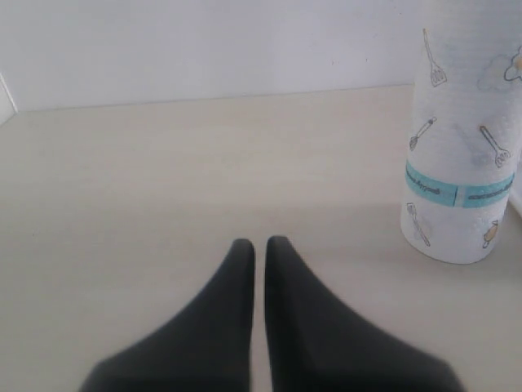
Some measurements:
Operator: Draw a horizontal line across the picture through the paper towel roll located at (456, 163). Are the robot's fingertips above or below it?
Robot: below
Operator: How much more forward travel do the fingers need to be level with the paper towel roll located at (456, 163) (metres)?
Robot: 0.178
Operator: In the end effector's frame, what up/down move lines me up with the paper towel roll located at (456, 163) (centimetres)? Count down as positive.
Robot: 2.2
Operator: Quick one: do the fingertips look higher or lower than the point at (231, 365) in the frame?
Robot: higher
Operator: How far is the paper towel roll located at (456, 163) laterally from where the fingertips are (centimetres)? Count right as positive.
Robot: 14.1
